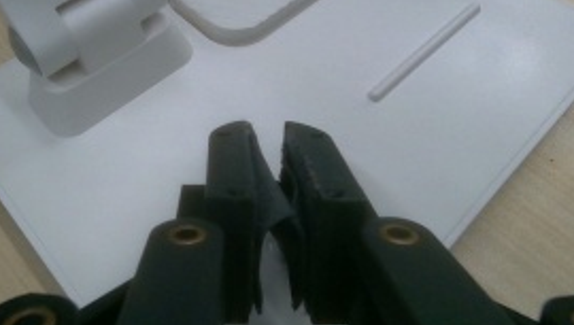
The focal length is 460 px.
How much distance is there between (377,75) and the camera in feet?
0.45

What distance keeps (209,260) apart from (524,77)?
11.8 centimetres

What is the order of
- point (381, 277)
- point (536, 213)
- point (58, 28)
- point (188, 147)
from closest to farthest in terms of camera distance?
1. point (381, 277)
2. point (58, 28)
3. point (188, 147)
4. point (536, 213)

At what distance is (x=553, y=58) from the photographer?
0.484ft

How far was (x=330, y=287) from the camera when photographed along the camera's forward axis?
0.08m

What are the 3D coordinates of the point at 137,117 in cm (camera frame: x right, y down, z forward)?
(-4.0, -1.2, 12.0)

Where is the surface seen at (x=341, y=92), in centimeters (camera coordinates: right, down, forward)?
(1.5, -2.0, 13.2)

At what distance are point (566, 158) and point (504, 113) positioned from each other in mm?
29

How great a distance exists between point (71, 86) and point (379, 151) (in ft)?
0.26

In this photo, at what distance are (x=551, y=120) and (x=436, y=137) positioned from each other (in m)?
0.03

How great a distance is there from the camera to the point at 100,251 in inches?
4.00

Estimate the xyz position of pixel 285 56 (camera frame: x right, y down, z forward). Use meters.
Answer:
(-0.001, -0.031, 0.136)

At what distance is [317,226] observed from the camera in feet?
0.24

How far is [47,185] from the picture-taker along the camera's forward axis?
0.353 ft

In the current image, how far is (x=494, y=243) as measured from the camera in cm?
13.2

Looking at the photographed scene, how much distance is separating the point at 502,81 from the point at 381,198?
56mm

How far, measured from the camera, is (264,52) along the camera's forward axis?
0.445 ft

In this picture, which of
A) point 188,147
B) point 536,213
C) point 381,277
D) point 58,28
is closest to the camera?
point 381,277

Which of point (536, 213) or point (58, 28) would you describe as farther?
point (536, 213)

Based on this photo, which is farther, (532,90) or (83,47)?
(532,90)

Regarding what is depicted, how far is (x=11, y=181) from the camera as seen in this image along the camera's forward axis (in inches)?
4.21
